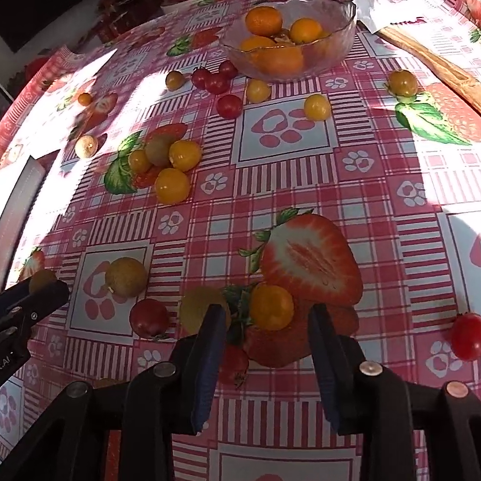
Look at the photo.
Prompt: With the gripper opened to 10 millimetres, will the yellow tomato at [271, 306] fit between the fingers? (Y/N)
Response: N.

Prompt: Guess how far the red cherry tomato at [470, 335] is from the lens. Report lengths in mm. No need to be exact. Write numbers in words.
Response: One hundred four millimetres.

